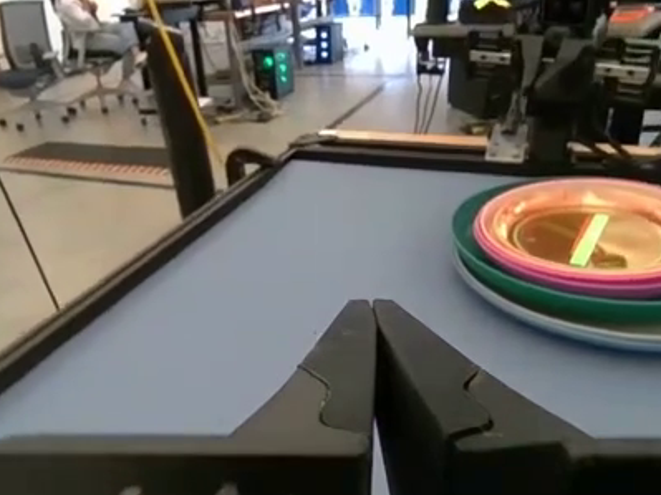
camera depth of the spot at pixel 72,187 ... 3.22 meters
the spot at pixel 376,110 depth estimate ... 4.04 meters
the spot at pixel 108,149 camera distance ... 3.89 meters
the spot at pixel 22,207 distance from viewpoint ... 2.99 meters
